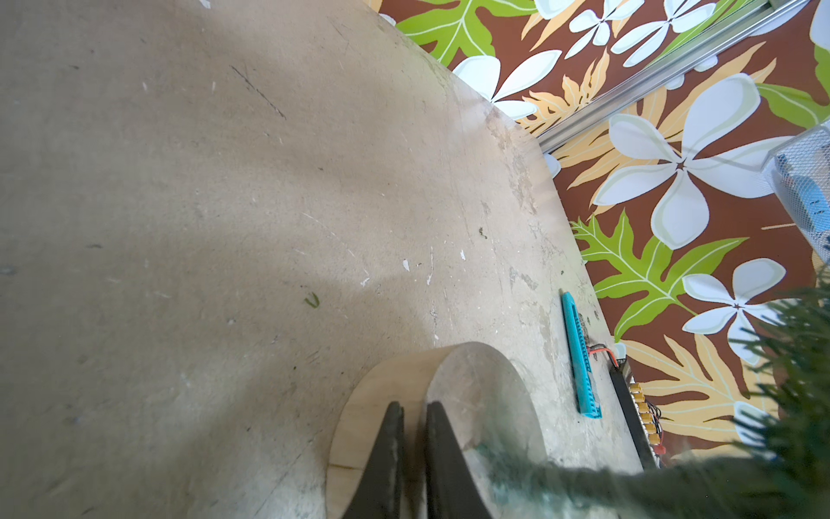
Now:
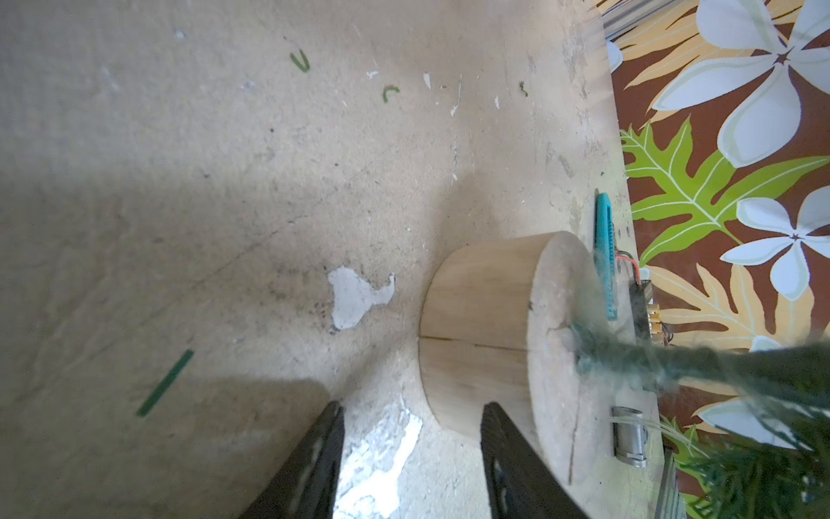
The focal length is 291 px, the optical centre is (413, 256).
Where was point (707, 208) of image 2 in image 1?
[659, 285]
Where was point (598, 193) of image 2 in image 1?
[562, 293]
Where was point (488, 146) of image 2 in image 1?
[460, 297]
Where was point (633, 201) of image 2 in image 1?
[595, 283]
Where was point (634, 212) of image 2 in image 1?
[598, 291]
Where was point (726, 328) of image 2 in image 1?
[707, 397]
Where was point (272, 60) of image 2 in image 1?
[293, 308]
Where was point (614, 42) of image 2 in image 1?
[551, 154]
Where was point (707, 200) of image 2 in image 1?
[657, 278]
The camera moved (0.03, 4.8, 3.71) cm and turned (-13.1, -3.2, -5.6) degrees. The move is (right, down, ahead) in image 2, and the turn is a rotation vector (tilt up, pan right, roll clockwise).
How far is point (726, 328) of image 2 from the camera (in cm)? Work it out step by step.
In image 1: (707, 397)
Lens distortion: small, but non-square pixels can throw off triangulation
Estimated depth ≈ 47.2 cm
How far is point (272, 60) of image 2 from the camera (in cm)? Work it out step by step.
In image 1: (293, 308)
Lens distortion: small, but non-square pixels can throw off triangulation
Estimated depth ≈ 9.7 cm
